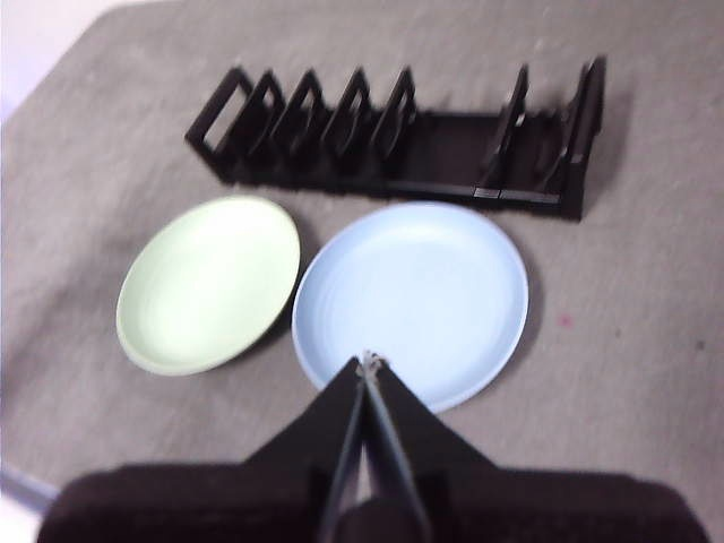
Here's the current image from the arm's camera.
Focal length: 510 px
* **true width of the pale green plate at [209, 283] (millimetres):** 200
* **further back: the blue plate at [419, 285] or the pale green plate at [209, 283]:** pale green plate
